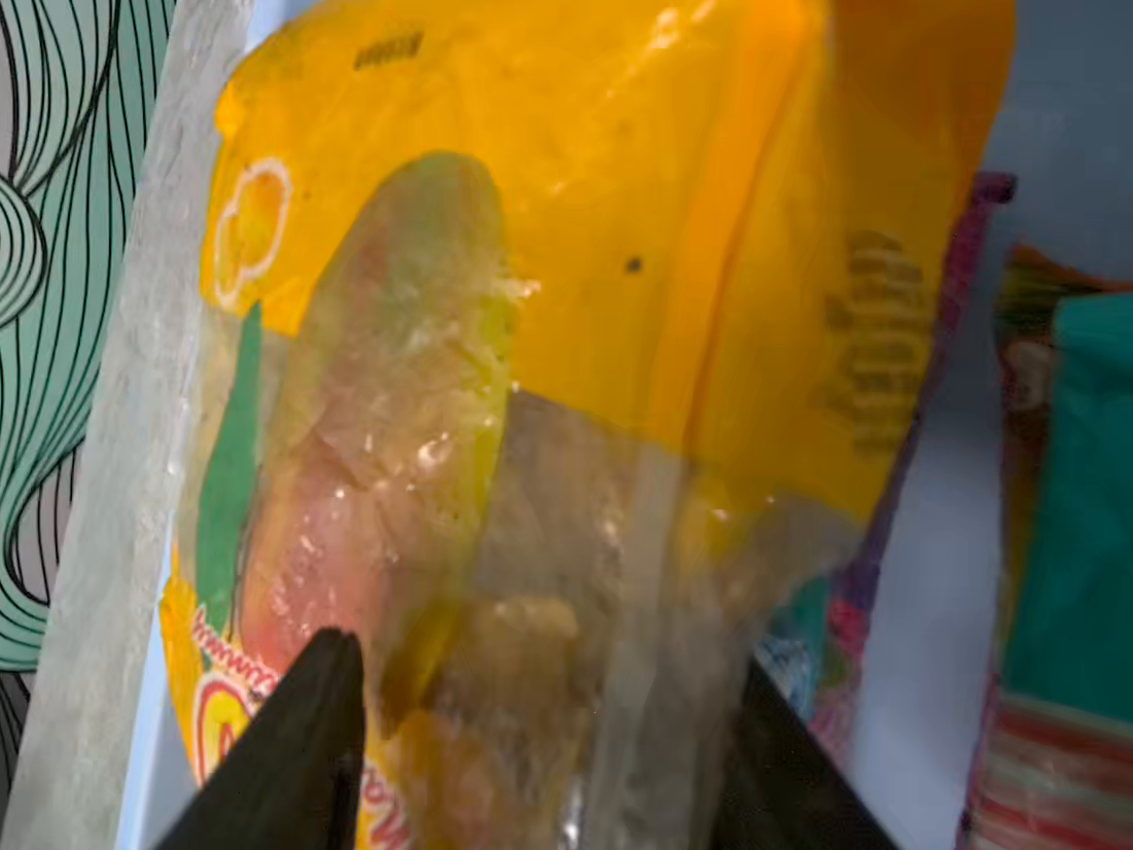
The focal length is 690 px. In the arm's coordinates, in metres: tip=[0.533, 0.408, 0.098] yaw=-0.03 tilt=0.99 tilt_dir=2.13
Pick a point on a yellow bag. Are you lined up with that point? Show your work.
Yellow bag: at (598, 161)
Spot straight below the gripper: (502, 758)
Gap right in the image ~ 0.034 m
Gap up in the image ~ 0.061 m
Image right, in the arm's axes = (cos(yaw), sin(yaw)) = (cos(-0.03), sin(-0.03)) = (1.000, -0.030)
Image up, in the arm's axes = (-sin(yaw), cos(yaw)) = (0.030, 1.000)
Move = gap right * image right + gap up * image up = 0.034 * (1.000, -0.030) + 0.061 * (0.030, 1.000) = (0.036, 0.060) m
New position = tip + move = (0.533, 0.408) + (0.036, 0.060) = (0.569, 0.468) m
Length of the move = sqrt(0.036**2 + 0.060**2) = 0.070 m
Lined up (within 0.02 m)? 0.070 >= 0.02, so no
